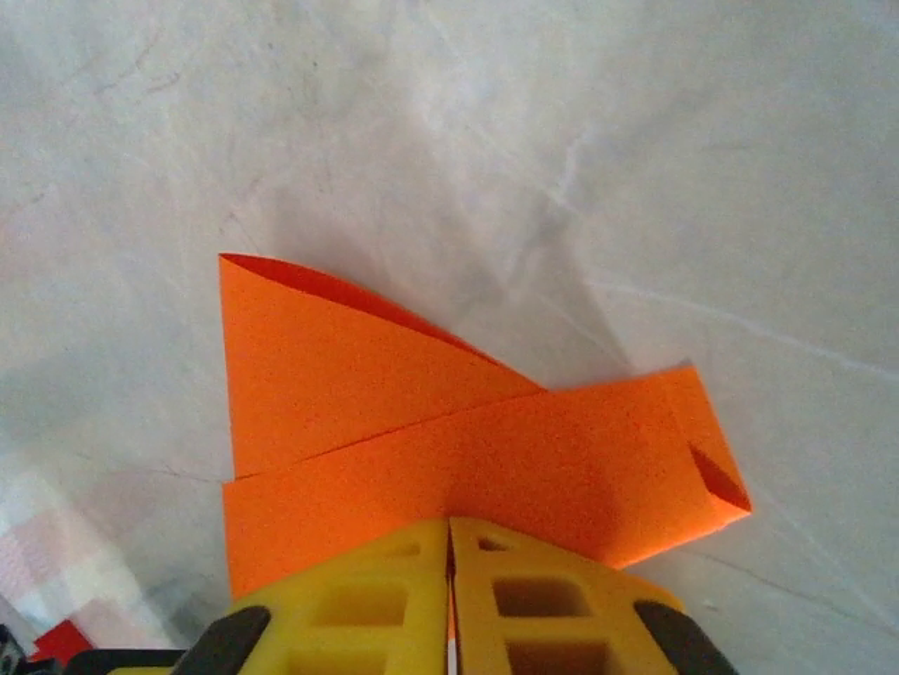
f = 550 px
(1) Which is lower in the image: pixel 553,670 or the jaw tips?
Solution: Pixel 553,670
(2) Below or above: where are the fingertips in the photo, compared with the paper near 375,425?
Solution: Below
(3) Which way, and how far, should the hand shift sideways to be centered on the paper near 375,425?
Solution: Left: 0.012 metres
